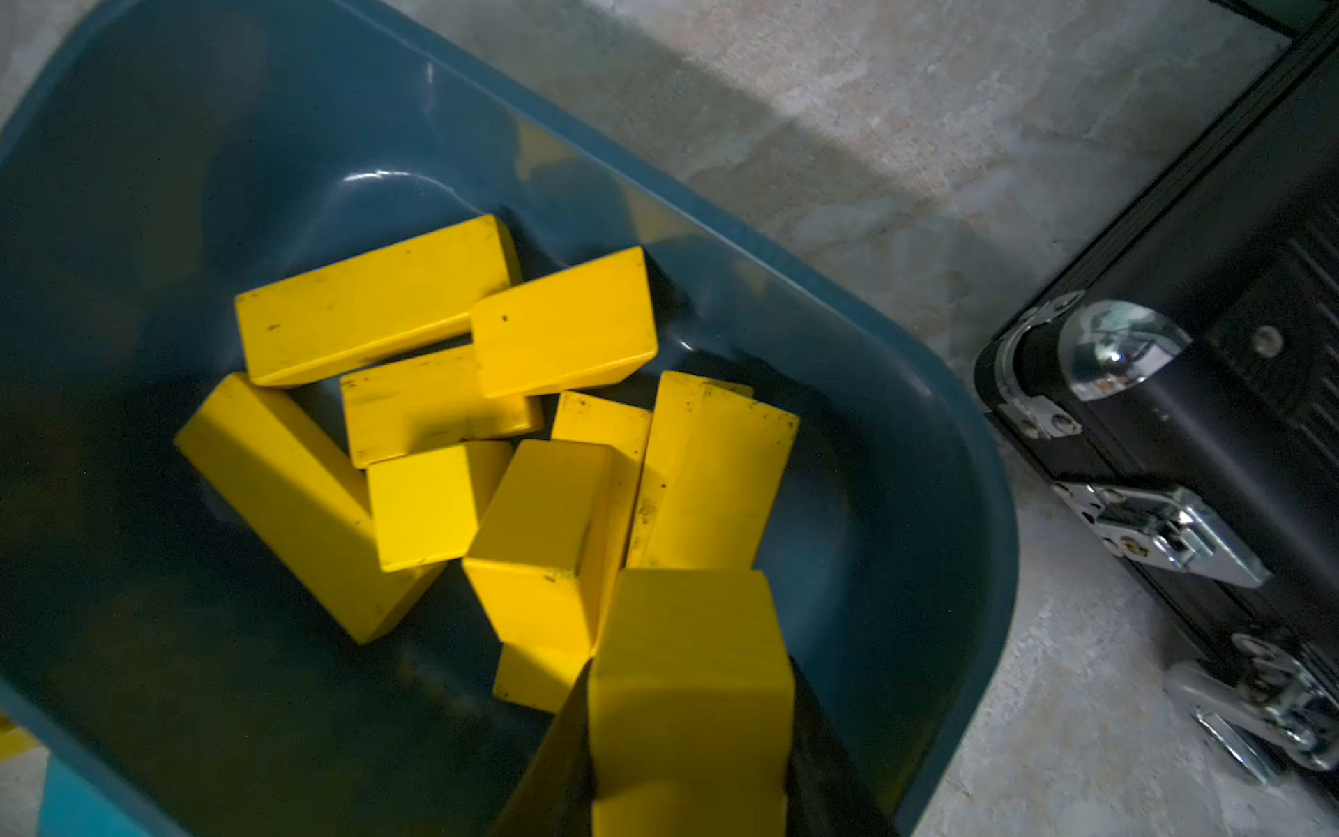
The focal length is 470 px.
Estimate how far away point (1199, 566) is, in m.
0.111
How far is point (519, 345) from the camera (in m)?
0.137
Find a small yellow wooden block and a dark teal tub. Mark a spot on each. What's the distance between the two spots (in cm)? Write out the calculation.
Small yellow wooden block: pixel (383, 303), depth ≈ 14.6 cm
Dark teal tub: pixel (230, 144), depth ≈ 14.2 cm
Difference across the image ≈ 6.2 cm
Depth difference = 14.6 - 14.2 = 0.4 cm
Total distance = √(difference across the image² + depth difference²) = √(6.2² + 0.4²) = 6.2 cm
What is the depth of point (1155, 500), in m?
0.109
